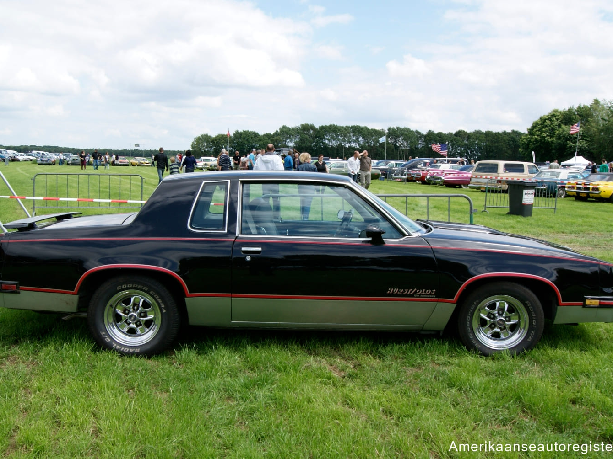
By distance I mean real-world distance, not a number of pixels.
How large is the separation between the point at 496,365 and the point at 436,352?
47 centimetres

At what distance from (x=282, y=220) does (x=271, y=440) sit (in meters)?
1.91

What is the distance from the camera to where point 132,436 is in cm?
286

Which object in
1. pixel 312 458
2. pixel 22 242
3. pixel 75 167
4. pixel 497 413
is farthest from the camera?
pixel 75 167

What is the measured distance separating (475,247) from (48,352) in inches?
142

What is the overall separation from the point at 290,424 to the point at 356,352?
1.25 metres

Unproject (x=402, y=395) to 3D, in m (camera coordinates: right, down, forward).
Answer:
(0.66, 1.15, 3.40)

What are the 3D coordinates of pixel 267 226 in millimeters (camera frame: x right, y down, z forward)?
(-333, -30, 4161)

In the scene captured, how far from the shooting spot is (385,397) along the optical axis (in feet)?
11.1

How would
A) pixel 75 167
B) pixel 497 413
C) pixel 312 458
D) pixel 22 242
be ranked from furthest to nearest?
pixel 75 167, pixel 22 242, pixel 497 413, pixel 312 458

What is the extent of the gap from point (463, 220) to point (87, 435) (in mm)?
12048

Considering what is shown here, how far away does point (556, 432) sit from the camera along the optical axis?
120 inches

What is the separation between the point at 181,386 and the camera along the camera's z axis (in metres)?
3.45

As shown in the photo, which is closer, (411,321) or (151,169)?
(411,321)

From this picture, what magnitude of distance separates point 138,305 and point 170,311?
11.4 inches

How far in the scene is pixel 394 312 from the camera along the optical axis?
13.1 feet

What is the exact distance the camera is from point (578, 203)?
19494mm

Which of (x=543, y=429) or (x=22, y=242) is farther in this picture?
(x=22, y=242)

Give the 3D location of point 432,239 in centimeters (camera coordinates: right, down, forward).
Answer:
(104, 8, 407)

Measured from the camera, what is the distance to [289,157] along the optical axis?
1958 cm

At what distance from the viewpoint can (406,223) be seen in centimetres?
430

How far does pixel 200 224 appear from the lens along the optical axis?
159 inches

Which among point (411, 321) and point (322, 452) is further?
point (411, 321)
